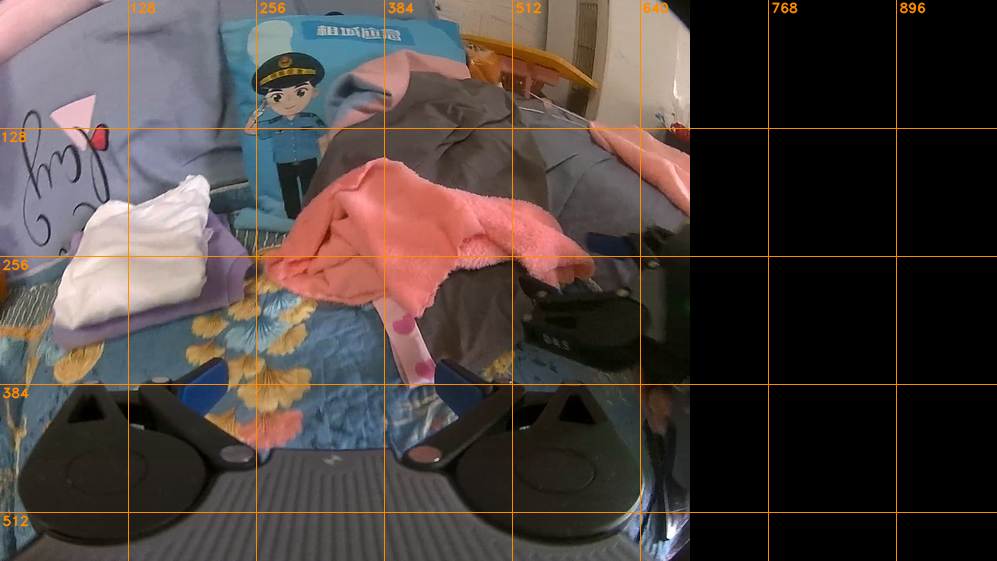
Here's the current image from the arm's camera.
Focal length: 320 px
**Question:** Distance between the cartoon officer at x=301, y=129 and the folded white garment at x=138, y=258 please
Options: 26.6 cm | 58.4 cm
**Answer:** 26.6 cm

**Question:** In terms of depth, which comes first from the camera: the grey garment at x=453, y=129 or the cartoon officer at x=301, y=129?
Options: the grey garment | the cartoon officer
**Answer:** the grey garment

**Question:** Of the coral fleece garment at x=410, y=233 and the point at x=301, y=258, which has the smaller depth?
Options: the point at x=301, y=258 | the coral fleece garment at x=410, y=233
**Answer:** the coral fleece garment at x=410, y=233

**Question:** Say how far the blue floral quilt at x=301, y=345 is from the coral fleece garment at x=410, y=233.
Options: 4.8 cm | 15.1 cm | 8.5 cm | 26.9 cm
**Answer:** 15.1 cm

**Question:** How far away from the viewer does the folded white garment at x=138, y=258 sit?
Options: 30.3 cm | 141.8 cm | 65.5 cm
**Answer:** 30.3 cm

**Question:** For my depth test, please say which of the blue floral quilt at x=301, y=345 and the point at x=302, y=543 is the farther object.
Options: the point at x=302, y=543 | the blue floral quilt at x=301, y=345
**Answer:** the blue floral quilt at x=301, y=345

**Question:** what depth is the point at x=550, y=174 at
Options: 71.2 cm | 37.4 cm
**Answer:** 37.4 cm

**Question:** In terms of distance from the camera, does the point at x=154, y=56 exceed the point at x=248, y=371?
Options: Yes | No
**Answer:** Yes

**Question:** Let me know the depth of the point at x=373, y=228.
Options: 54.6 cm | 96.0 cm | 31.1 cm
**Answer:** 31.1 cm

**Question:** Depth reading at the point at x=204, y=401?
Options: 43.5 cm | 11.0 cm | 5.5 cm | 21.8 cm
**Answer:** 11.0 cm

